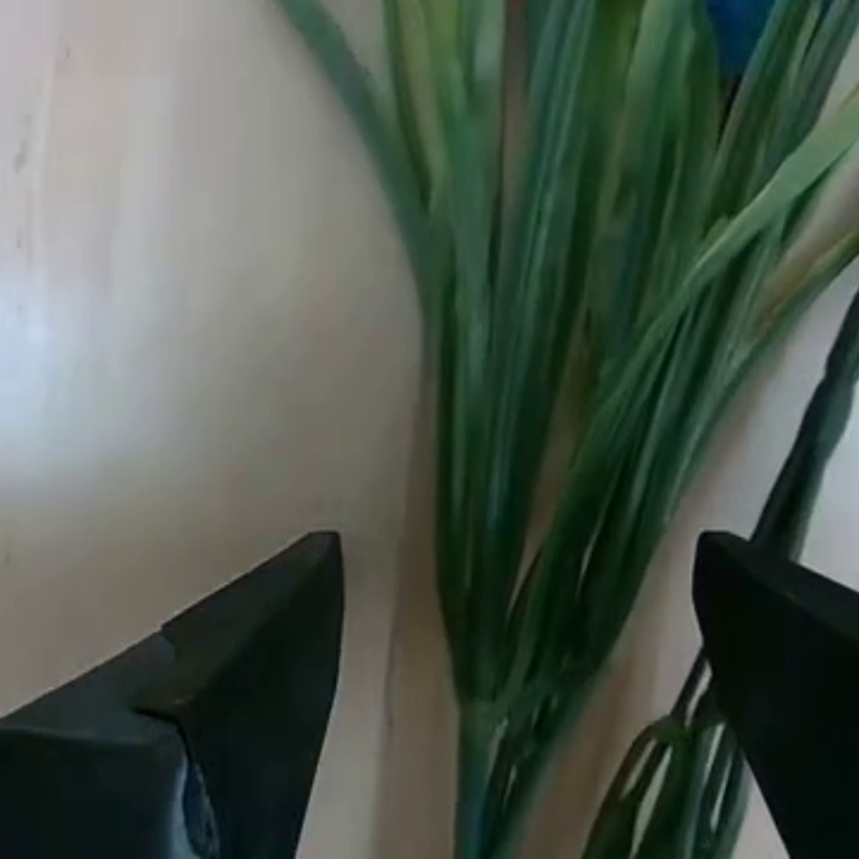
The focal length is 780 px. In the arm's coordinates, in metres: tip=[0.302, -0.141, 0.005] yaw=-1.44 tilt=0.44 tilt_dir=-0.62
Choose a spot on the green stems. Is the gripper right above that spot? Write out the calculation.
Green stems: pixel (540, 359)
Spot straight below the gripper: (504, 563)
Gap right in the image ≈ 0.005 m
Gap up in the image ≈ 0.031 m
Image right, in the arm's axes = (cos(yaw), sin(yaw)) = (cos(-1.44), sin(-1.44)) = (0.130, -0.991)
Image up, in the arm's axes = (-sin(yaw), cos(yaw)) = (0.991, 0.130)
Move = gap right * image right + gap up * image up = 0.005 * (0.130, -0.991) + 0.031 * (0.991, 0.130) = (0.031, -0.001) m
New position = tip + move = (0.302, -0.141) + (0.031, -0.001) = (0.333, -0.142) m
Length of the move = sqrt(0.031^2 + (-0.001)^2) = 0.031 m
Lined up (within 0.02 m)? 0.031 >= 0.02, so no
